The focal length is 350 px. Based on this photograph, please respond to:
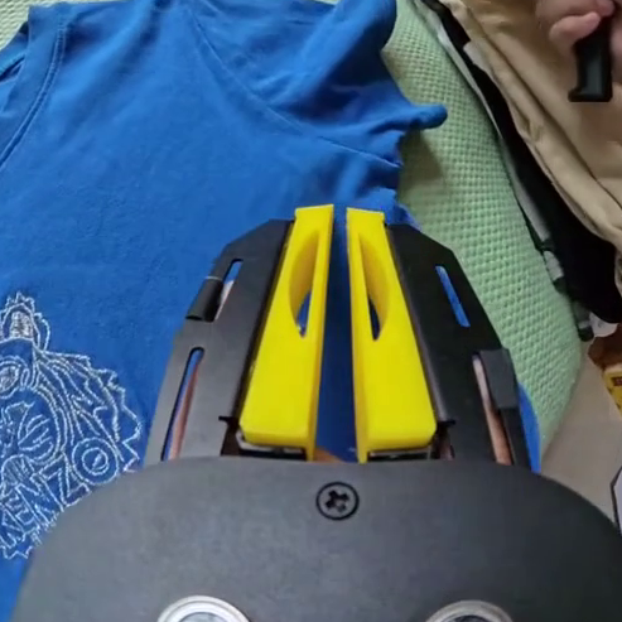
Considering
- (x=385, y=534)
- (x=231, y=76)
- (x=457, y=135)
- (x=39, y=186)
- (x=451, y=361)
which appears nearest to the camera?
(x=385, y=534)

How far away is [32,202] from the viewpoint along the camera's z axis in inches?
5.89

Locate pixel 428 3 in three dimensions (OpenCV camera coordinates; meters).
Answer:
(0.114, -0.302, 0.251)

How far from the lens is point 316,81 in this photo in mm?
196

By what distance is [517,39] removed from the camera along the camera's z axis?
194 millimetres

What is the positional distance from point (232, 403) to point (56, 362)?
0.14m

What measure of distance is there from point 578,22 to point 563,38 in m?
0.02

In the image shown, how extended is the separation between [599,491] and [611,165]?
4.798ft

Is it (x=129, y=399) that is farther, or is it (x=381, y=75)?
(x=381, y=75)

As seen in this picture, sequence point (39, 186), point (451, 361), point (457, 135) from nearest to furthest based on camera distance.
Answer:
point (451, 361), point (39, 186), point (457, 135)

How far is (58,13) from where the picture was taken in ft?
0.50

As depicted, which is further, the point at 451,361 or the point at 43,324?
the point at 43,324

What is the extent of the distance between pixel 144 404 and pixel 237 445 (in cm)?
11.2

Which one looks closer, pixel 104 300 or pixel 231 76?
pixel 104 300

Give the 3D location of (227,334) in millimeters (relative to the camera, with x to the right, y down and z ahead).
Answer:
(-20, 6, 84)

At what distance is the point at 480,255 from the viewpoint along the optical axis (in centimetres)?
24.3

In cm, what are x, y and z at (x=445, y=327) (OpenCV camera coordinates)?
(3.3, 0.5, 8.4)

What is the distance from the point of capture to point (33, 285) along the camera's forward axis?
0.490ft

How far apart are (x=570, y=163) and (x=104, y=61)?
0.34m

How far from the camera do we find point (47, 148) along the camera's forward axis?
0.506 feet

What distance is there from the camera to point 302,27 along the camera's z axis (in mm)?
216

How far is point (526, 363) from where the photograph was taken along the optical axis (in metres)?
0.24

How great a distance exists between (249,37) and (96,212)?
0.537 feet
